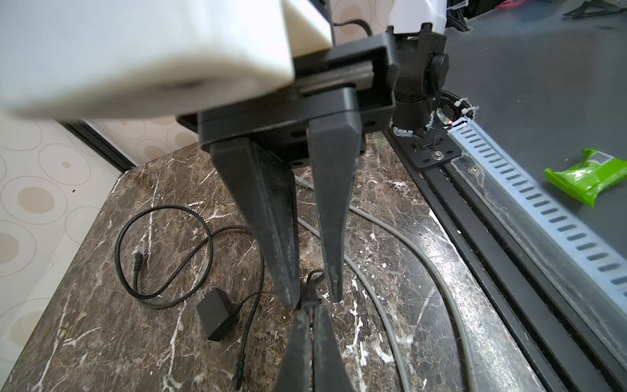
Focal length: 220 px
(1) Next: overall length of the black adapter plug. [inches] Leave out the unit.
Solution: 2.3
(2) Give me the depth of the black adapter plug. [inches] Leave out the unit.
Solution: 11.4
